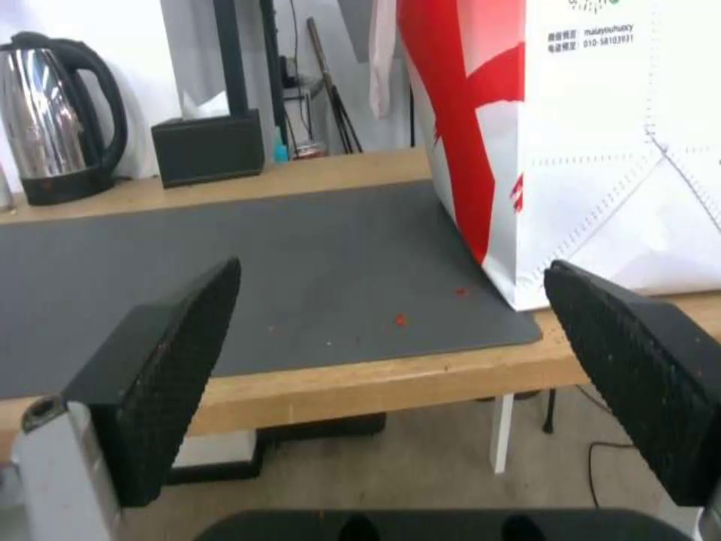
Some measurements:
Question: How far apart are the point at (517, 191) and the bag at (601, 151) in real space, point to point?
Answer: Estimated: 6.1 centimetres.

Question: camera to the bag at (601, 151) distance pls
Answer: Roughly 26.5 centimetres from the viewpoint.

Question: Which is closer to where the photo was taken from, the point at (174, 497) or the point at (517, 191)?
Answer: The point at (517, 191), I think.

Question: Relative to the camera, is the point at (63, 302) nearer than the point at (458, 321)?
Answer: Nope.

